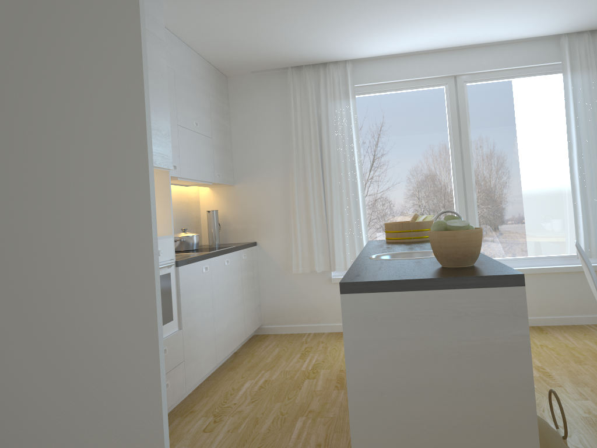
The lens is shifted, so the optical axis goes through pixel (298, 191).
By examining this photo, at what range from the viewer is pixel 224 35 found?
4.23m

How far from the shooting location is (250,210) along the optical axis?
211 inches

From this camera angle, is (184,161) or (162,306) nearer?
(162,306)

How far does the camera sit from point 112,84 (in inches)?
38.1

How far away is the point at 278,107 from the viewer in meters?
5.36

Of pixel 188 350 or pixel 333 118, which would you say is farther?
pixel 333 118

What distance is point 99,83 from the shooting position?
97 centimetres

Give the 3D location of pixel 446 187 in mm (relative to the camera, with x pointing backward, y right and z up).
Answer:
(-5122, 1467, 39)

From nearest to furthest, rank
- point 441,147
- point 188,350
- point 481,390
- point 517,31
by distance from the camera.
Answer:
1. point 481,390
2. point 188,350
3. point 517,31
4. point 441,147

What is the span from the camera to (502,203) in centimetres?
503

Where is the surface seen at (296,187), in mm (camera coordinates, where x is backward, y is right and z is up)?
(-5238, -21, 39)

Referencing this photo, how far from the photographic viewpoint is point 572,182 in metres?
4.82

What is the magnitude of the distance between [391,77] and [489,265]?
3.52 m

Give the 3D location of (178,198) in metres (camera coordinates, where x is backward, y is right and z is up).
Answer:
(-4.93, -1.15, -0.06)

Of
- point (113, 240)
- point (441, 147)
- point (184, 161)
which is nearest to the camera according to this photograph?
point (113, 240)

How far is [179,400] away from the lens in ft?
11.3

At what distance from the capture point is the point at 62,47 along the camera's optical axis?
0.99 metres

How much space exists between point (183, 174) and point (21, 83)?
3124mm

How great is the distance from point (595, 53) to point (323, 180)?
2796 millimetres

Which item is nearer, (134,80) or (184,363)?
(134,80)

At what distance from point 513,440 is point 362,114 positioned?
397 centimetres

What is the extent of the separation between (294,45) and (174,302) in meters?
2.50

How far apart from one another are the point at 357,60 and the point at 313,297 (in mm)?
2435
